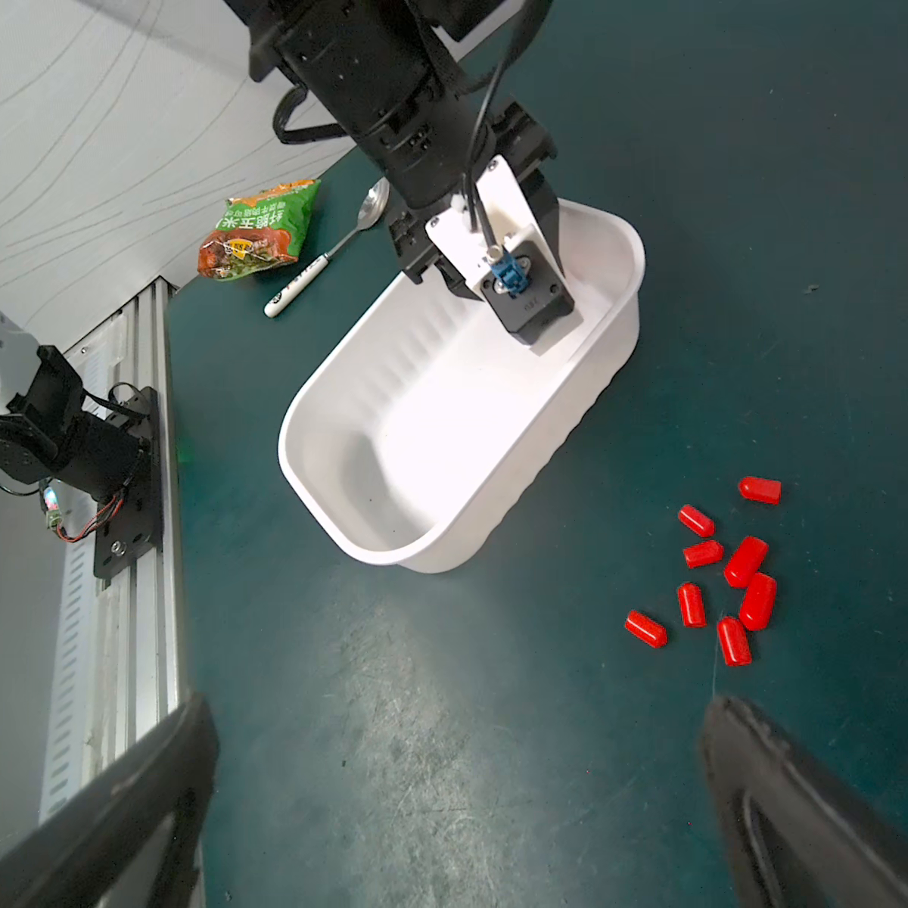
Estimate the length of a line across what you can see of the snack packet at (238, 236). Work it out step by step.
Actual span ≈ 12.6 cm
Edges: (199, 247), (310, 217)
Span in pixels = √((310 - 199)² + (247 - 217)²) = 115 px
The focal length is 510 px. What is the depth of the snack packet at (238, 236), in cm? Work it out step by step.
Distance = focal length × actual span / span in pixels = 510 × 12.6 / 115 = 55.9 cm
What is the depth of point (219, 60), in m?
0.590
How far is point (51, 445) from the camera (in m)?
0.423
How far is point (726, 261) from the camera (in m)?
0.357
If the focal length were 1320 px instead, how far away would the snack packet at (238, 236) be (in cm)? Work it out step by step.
Distance = focal length × actual span / span in pixels = 1320 × 12.6 / 115 = 144.6 cm
